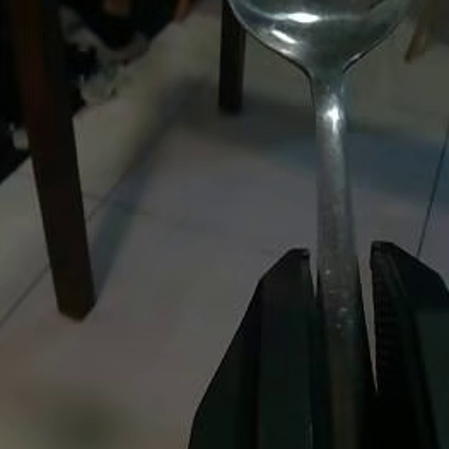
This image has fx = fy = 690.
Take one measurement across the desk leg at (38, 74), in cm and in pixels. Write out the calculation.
Actual size ≈ 5.1 cm
Opposite edges: (18, 78), (65, 69)
Size in the image = √((65 − 18)² + (78 − 69)²) = 48 px
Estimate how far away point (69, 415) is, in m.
0.864
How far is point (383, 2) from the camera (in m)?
0.132
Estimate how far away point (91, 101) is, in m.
1.349
